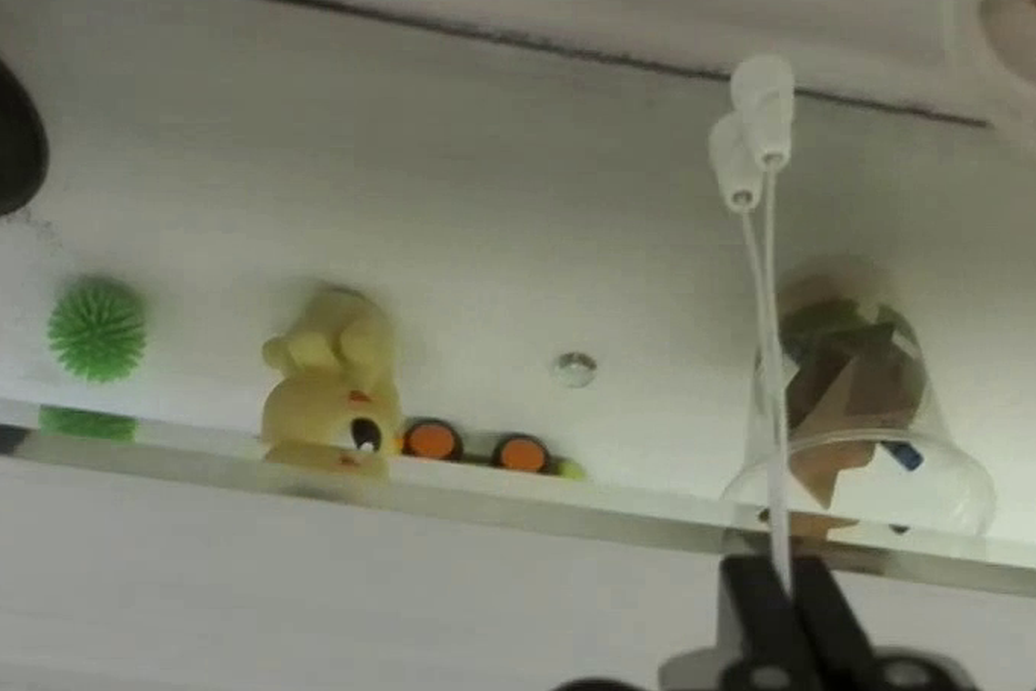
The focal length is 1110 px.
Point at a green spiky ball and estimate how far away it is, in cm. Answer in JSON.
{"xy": [96, 328], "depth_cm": 45.3}
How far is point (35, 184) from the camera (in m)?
0.42
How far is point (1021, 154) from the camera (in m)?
0.38
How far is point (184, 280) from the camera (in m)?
0.46
